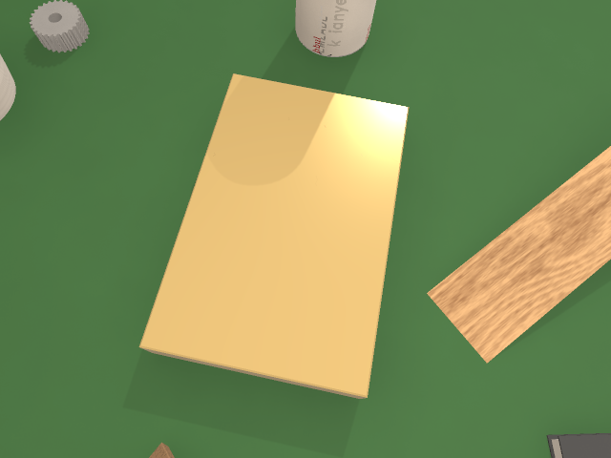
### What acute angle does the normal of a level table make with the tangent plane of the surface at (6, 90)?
approx. 10°

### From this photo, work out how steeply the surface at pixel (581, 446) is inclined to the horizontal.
approx. 0°

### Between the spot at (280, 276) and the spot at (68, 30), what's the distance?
approx. 22.4 centimeters

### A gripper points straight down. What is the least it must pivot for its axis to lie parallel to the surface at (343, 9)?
approx. 0°

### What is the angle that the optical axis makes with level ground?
approx. 68°

